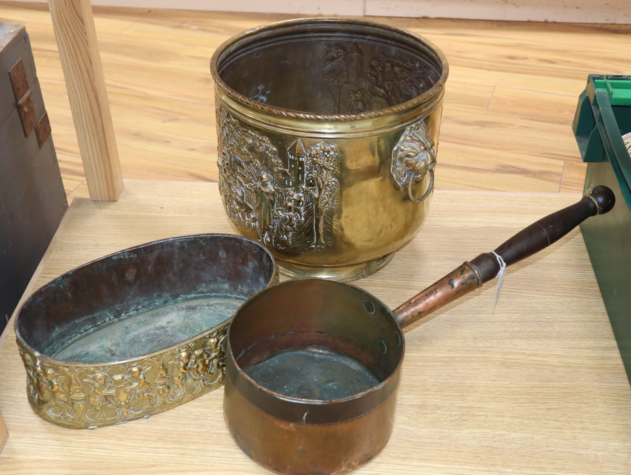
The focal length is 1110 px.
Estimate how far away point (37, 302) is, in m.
1.181
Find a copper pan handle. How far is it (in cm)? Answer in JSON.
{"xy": [508, 254], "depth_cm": 119.5}
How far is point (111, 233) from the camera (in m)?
1.399
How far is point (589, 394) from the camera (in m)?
1.186
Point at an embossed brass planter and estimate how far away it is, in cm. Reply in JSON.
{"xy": [136, 329], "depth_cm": 125.0}
